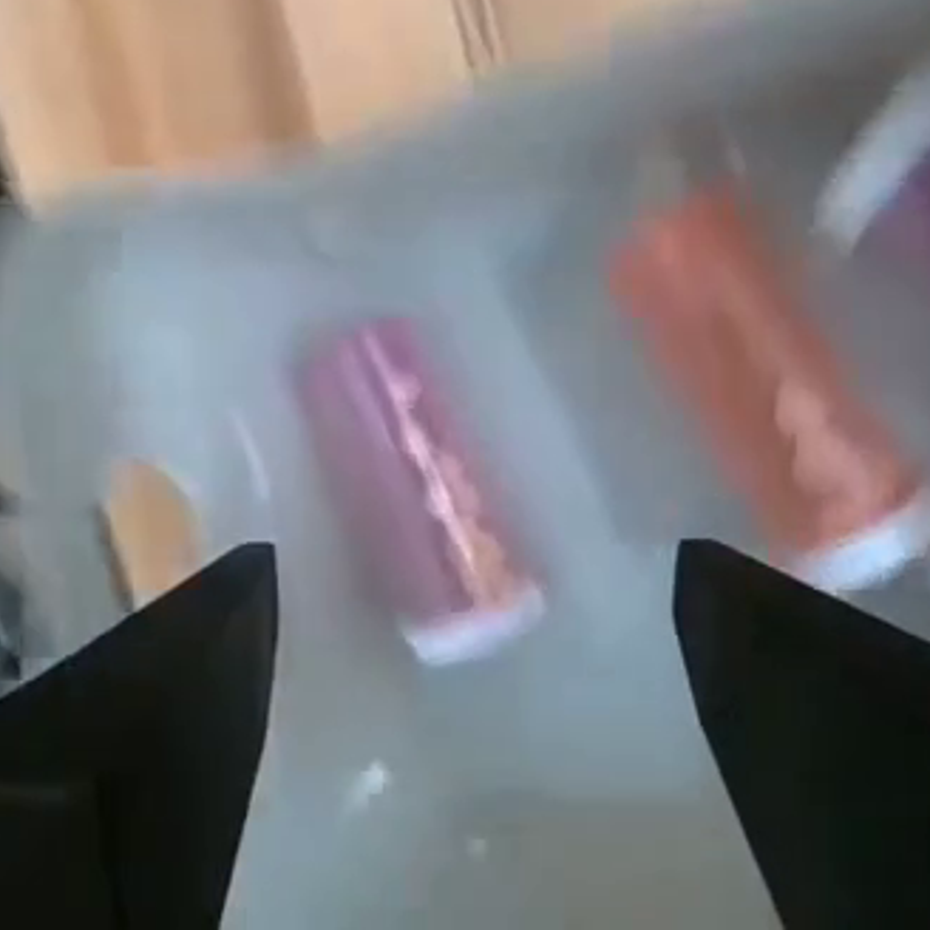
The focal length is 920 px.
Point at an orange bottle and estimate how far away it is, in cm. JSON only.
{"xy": [815, 463], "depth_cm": 15.3}
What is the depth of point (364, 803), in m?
0.220
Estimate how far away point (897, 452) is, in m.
0.146
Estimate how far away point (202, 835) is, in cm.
7.8
